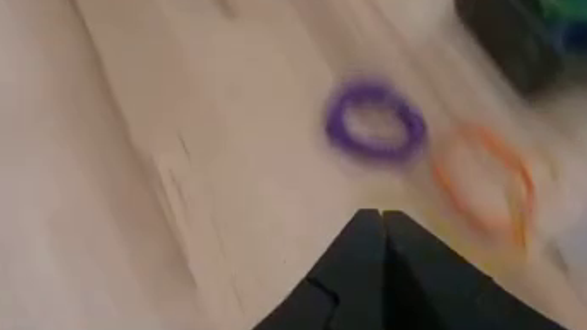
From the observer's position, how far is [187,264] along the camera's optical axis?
0.244 meters

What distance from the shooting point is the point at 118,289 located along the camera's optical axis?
0.771 ft

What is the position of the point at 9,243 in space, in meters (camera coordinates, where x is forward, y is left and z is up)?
(0.239, 0.116, -0.032)

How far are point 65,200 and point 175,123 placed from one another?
0.201 ft

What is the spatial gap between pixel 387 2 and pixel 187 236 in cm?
19.7

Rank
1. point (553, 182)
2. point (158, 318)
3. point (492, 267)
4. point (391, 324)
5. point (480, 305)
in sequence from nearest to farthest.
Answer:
point (480, 305) < point (391, 324) < point (158, 318) < point (492, 267) < point (553, 182)

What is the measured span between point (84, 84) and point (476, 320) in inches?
10.24

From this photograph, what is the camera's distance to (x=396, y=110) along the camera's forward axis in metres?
0.299

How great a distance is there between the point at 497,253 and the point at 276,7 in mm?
187

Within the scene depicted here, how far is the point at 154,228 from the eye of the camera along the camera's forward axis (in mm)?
251

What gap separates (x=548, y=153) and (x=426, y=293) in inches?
10.34

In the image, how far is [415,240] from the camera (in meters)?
0.090

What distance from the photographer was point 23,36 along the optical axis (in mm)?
294

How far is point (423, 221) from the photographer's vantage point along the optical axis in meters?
0.269

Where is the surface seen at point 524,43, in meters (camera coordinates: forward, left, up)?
(0.291, -0.127, 0.066)

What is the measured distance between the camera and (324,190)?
10.66 inches

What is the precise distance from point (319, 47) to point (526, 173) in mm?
135

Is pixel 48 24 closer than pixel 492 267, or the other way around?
pixel 492 267

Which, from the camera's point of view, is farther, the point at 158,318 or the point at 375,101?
the point at 375,101

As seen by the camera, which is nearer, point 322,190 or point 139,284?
point 139,284

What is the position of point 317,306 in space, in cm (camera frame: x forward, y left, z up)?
(6.8, -0.3, -1.7)

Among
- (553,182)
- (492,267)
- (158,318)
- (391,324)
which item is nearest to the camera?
(391,324)

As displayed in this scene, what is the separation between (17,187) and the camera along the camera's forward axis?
0.252 metres
